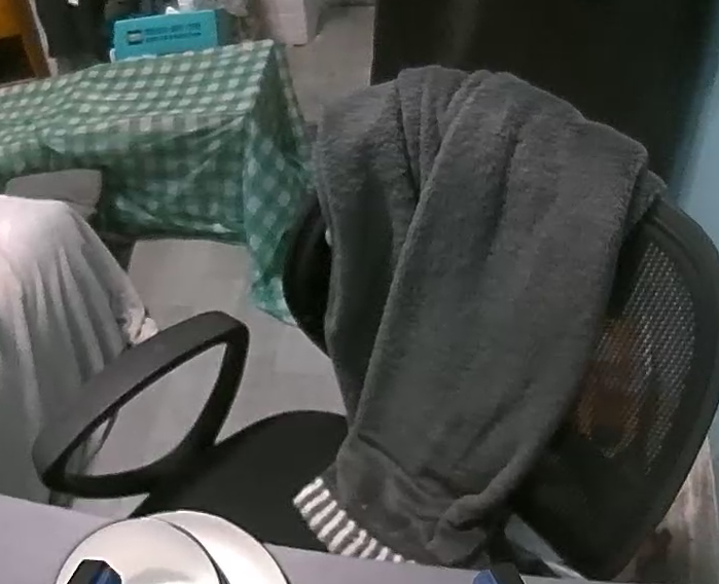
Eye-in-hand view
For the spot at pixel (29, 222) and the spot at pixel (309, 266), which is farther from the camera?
the spot at pixel (29, 222)
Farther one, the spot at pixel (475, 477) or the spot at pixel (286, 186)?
the spot at pixel (286, 186)
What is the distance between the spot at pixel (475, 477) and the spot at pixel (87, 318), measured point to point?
approximately 0.9 meters
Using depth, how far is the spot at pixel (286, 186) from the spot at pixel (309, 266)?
approximately 0.9 meters
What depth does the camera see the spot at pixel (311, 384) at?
approximately 1.3 meters
